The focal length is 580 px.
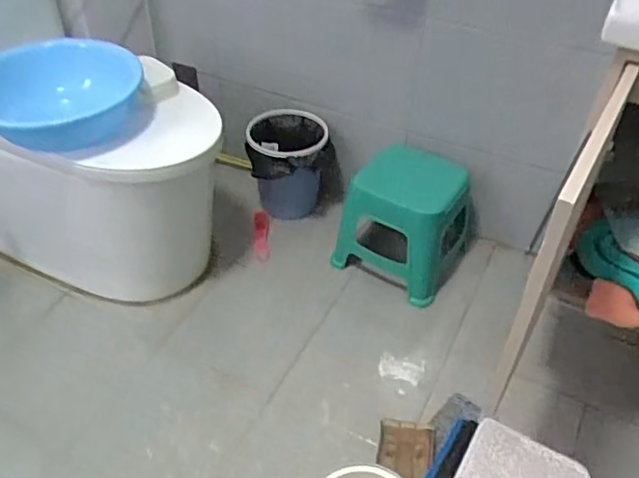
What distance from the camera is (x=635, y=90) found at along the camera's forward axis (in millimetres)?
729

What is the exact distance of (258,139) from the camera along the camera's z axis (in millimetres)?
1425

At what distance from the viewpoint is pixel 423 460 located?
3.423ft

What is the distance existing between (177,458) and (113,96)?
70.3 centimetres

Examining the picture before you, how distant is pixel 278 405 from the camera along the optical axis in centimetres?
113.5

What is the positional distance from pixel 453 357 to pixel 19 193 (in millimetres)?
922

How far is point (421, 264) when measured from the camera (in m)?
1.340

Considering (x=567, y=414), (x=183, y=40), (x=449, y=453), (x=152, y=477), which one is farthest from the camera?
(x=183, y=40)

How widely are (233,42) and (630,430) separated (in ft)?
4.201

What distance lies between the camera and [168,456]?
106.4 cm

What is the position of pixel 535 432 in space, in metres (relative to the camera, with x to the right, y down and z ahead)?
(0.423, 0.380, 1.138)

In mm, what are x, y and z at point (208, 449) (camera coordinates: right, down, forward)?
(-207, 392, 1076)

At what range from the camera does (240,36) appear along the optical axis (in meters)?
1.506

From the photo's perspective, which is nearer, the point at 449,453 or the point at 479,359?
the point at 449,453

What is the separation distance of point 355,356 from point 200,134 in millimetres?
574

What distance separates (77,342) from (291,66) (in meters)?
0.868

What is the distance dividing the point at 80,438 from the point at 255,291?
47.1cm

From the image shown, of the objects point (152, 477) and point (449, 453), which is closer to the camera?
point (449, 453)

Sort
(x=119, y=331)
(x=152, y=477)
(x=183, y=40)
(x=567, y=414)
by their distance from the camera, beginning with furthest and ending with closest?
(x=183, y=40) → (x=119, y=331) → (x=567, y=414) → (x=152, y=477)

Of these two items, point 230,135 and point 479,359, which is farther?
point 230,135

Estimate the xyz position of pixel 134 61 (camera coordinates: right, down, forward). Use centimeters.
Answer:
(-36.5, -35.2, 114.5)

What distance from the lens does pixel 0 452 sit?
1085 millimetres

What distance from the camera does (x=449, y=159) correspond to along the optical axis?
1341mm
